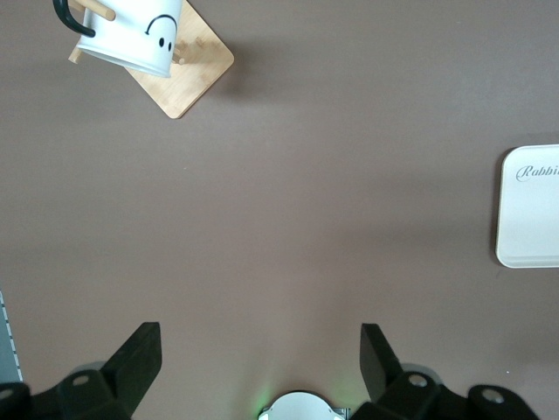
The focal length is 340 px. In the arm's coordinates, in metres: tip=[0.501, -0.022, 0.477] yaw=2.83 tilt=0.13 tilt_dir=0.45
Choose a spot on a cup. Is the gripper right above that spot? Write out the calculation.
Cup: at (136, 41)
Going straight down, the gripper lands at: (301, 200)
Gap right in the image ≈ -0.152 m
Gap up in the image ≈ 0.202 m
Image right, in the arm's axes = (cos(yaw), sin(yaw)) = (cos(2.83), sin(2.83)) = (-0.952, 0.307)
Image up, in the arm's axes = (-sin(yaw), cos(yaw)) = (-0.307, -0.952)
Move = gap right * image right + gap up * image up = -0.152 * (-0.952, 0.307) + 0.202 * (-0.307, -0.952) = (0.083, -0.239) m
New position = tip + move = (0.501, -0.022) + (0.083, -0.239) = (0.584, -0.261) m
Length of the move = sqrt(0.083^2 + (-0.239)^2) = 0.253 m
Lined up (within 0.02 m)? 0.253 >= 0.02, so no
